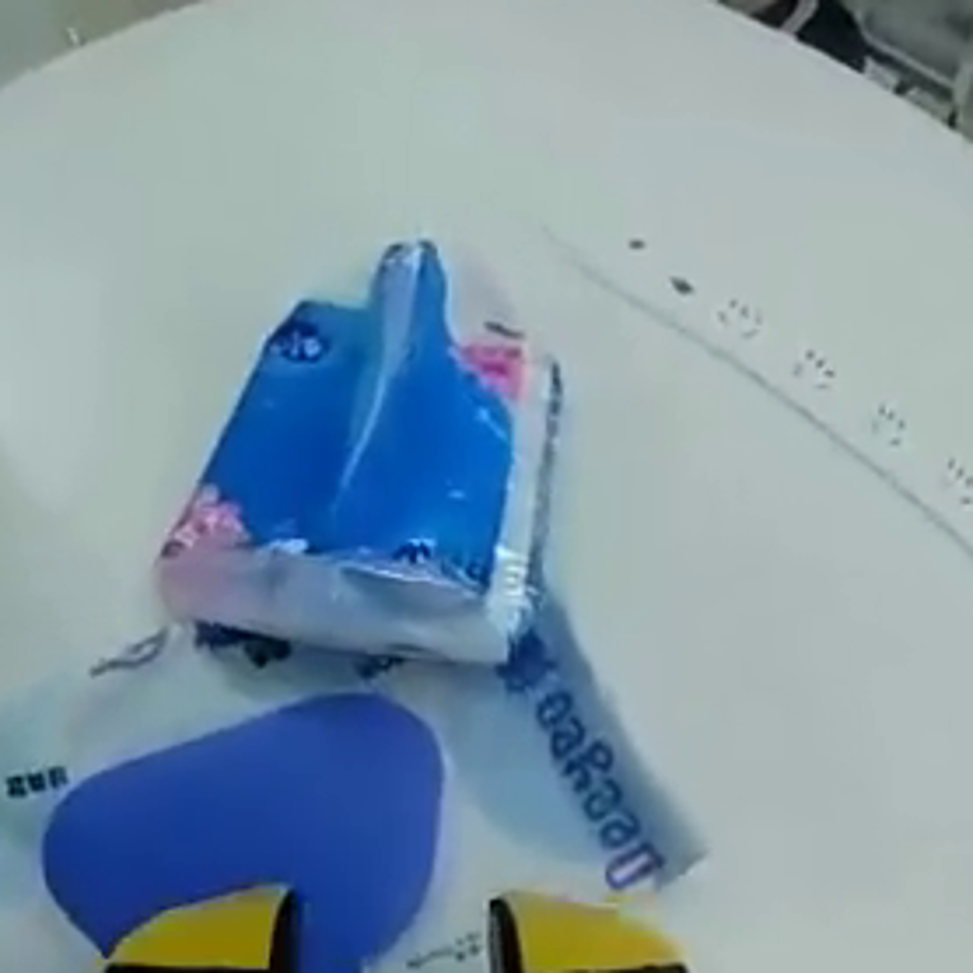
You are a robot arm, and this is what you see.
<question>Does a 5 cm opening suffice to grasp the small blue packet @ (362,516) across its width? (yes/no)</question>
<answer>No.</answer>
